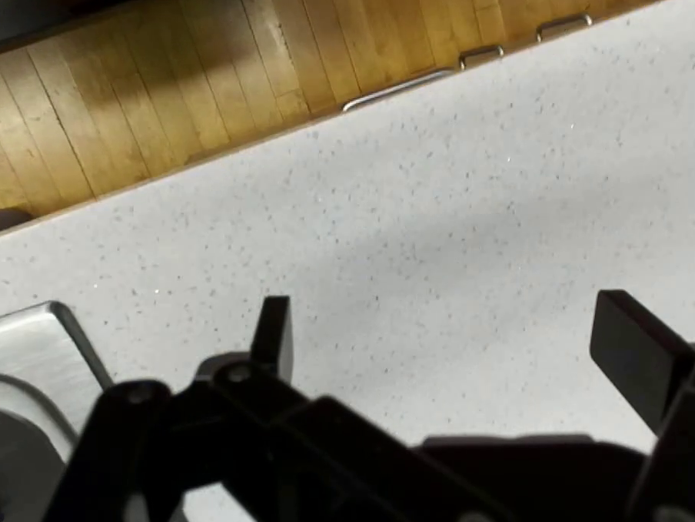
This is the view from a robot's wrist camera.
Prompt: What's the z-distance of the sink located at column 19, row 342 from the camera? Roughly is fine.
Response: Approximately 311 mm.

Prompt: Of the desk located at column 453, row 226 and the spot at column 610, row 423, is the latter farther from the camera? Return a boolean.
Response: true

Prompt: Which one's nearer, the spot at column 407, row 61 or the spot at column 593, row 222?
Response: Should be the spot at column 593, row 222.

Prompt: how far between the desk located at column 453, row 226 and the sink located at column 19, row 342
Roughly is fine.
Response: About 264 mm.

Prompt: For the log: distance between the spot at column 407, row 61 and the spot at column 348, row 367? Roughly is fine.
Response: They're about 938 mm apart.

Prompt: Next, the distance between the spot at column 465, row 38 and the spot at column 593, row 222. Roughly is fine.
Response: About 912 mm.

